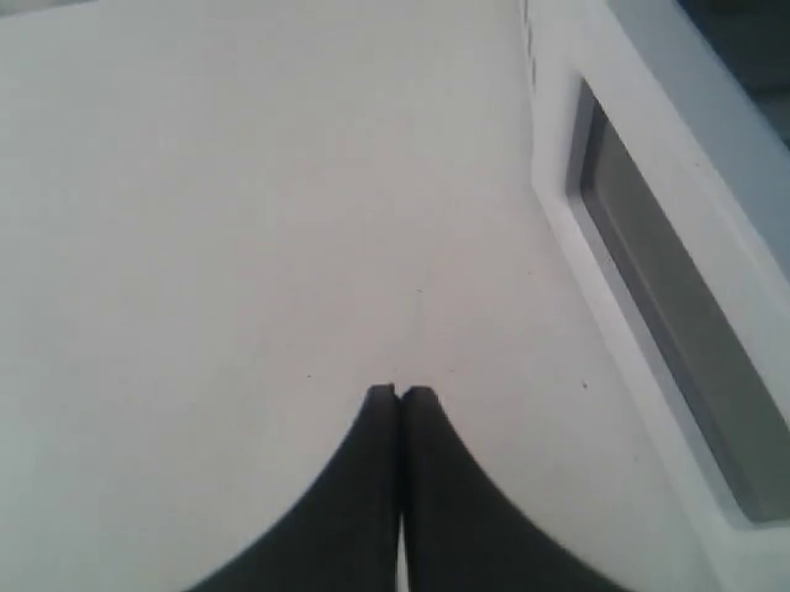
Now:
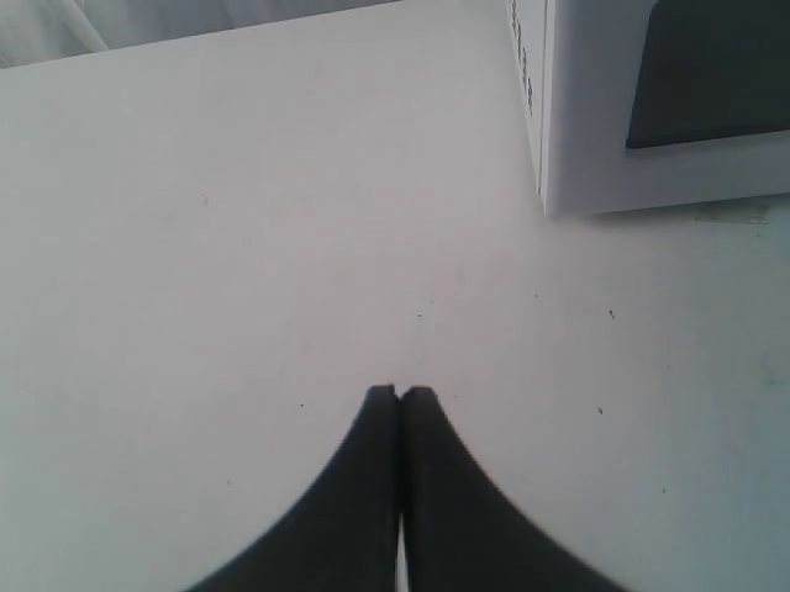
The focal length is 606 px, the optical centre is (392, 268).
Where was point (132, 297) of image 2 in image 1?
[146, 268]
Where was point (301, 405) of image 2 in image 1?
[313, 376]
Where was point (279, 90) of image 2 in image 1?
[275, 43]
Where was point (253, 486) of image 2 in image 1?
[272, 451]
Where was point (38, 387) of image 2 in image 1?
[66, 357]
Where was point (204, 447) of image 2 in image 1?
[225, 415]
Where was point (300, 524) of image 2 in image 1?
on the gripper
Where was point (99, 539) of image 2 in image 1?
[137, 498]
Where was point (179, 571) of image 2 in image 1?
[211, 527]
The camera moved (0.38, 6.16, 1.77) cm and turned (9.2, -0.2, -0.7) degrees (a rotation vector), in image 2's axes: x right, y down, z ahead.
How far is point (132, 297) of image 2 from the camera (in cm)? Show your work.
Match in image 1: (146, 268)
Lens distortion: small
Without the rotation = (146, 268) rotated by (-9.2, 0.2, 0.7) degrees = (145, 363)
Parallax in y = 363 - 297 = 66 px
Pixels from centre = 363 - 268 = 95 px
Depth = (focal length * move down - pixels from centre * move ahead) / parallax = (606 * 6.16 - 95 * 1.77) / 66 = (3732.96 - 168.15) / 66 = 3564.81 / 66 = 54.0 cm
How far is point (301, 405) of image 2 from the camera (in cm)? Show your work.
Match in image 1: (313, 376)
Lens distortion: small
Without the rotation = (313, 376) rotated by (-9.2, 0.2, 0.7) degrees = (310, 479)
Parallax in y = 479 - 405 = 74 px
Pixels from centre = 479 - 268 = 211 px
Depth = (focal length * move down - pixels from centre * move ahead) / parallax = (606 * 6.16 - 211 * 1.77) / 74 = (3732.96 - 373.47) / 74 = 3359.49 / 74 = 45.4 cm
